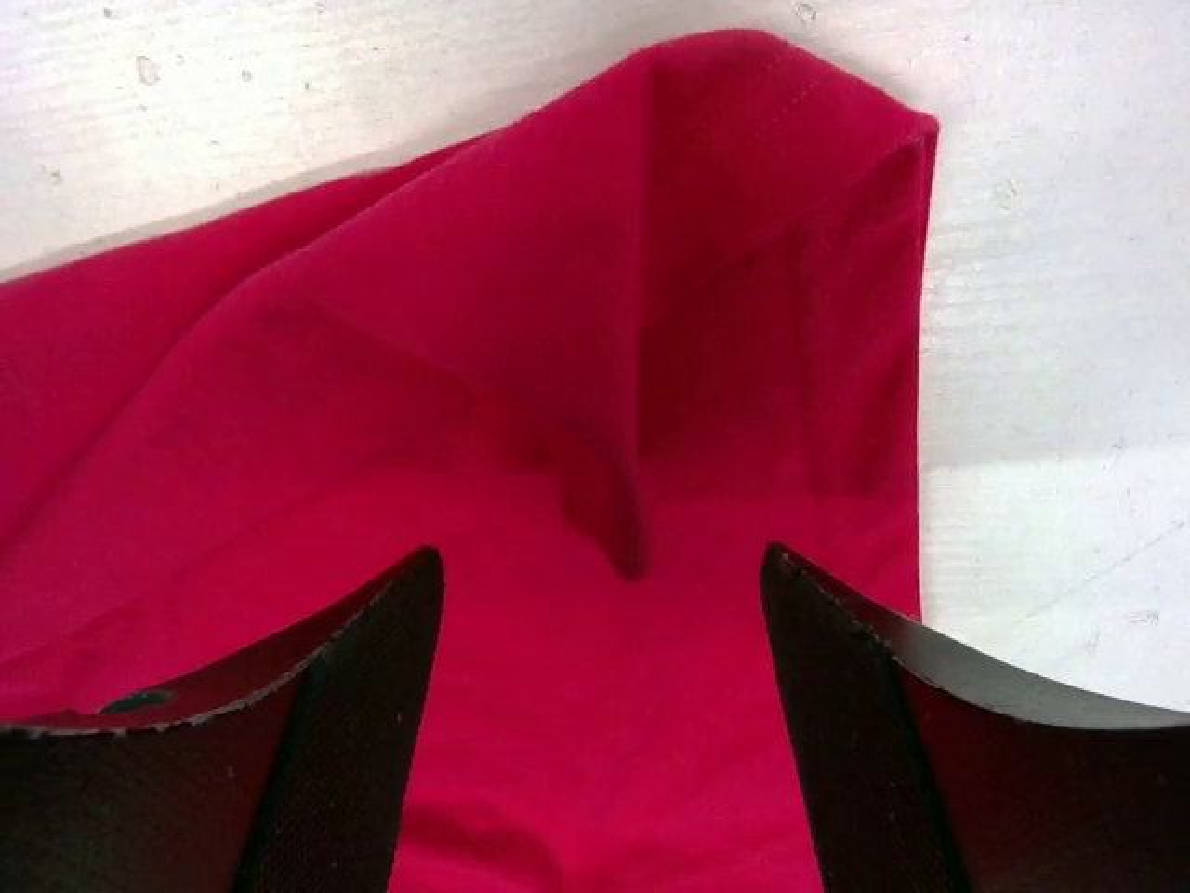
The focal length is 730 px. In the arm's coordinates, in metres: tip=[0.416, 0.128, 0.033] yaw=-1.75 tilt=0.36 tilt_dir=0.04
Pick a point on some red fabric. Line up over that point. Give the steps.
Red fabric: pixel (592, 352)
Spot straight below the gripper: (611, 491)
Gap right in the image ≈ -0.004 m
Gap up in the image ≈ 0.035 m
Image right, in the arm's axes = (cos(yaw), sin(yaw)) = (cos(-1.75), sin(-1.75)) = (-0.178, -0.984)
Image up, in the arm's axes = (-sin(yaw), cos(yaw)) = (0.984, -0.178)
Move = gap right × image right + gap up × image up = -0.004 × (-0.178, -0.984) + 0.035 × (0.984, -0.178) = (0.035, -0.002) m
New position = tip + move = (0.416, 0.128) + (0.035, -0.002) = (0.451, 0.126) m
Length of the move = √(0.035² + (-0.002)²) = 0.035 m
Lined up already (within 0.02 m)? 0.035 ≥ 0.02, so no
